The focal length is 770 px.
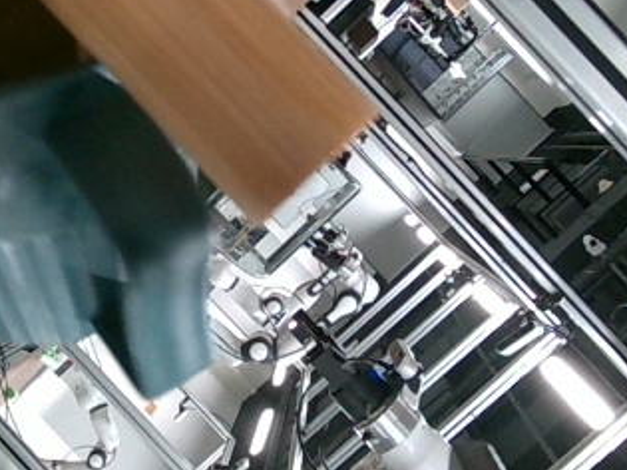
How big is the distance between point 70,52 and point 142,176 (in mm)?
23

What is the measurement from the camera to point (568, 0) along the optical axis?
499mm

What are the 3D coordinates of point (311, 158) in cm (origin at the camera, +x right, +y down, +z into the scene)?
(0.0, -1.0, 10.2)

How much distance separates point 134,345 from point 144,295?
19mm

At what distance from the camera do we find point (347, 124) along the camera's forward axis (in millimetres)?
103

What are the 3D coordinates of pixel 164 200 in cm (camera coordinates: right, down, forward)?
(-2.5, -0.6, 12.8)

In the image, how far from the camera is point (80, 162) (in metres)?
0.123

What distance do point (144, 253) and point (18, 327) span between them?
4.2 cm

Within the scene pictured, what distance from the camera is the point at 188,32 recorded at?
0.330ft

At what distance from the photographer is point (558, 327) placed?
1.825 m

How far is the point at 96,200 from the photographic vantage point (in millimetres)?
126

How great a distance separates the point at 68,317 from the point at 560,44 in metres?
0.432

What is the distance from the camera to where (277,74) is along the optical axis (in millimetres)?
101

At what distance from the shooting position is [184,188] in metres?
0.129

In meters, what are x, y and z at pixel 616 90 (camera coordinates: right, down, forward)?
(0.195, -0.094, 0.505)

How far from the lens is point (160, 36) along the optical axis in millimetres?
100
